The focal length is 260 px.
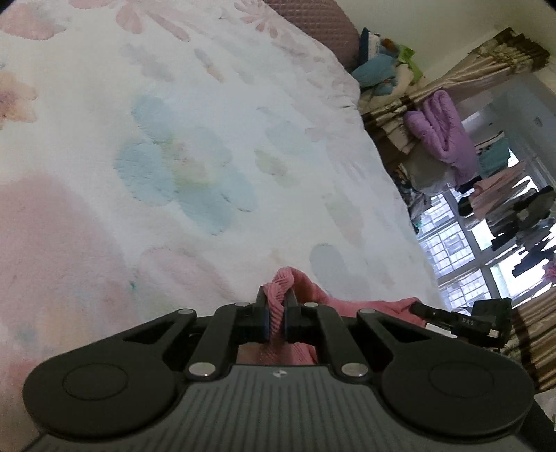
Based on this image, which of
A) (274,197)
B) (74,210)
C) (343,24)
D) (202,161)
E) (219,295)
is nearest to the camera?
(74,210)

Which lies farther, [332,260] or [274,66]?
[274,66]

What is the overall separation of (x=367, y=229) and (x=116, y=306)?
47.5 cm

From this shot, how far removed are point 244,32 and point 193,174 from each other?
83.3cm

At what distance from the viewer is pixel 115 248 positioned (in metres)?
0.124

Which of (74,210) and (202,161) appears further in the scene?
(202,161)

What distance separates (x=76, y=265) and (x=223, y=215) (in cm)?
13.4

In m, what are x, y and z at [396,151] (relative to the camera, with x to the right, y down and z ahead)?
(0.795, -0.526, 1.565)

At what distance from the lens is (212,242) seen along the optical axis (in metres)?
0.192

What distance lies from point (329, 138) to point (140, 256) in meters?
0.604

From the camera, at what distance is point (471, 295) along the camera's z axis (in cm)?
234.6

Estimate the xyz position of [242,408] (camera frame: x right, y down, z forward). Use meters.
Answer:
(-0.008, 0.042, 0.051)

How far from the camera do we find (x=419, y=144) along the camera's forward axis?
1.500 metres

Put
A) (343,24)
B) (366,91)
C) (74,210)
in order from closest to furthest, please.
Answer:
(74,210)
(343,24)
(366,91)

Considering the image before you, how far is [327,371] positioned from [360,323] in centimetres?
3.2

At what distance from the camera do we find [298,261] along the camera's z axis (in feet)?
0.881

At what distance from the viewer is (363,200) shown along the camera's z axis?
57.4 cm

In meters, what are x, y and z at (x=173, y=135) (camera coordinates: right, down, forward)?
(-0.099, -0.089, 0.221)

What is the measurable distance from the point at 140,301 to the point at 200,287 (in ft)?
0.148

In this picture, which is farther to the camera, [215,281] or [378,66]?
[378,66]

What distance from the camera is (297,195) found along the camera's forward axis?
0.347 m

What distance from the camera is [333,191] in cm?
46.0

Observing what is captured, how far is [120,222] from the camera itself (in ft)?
0.440
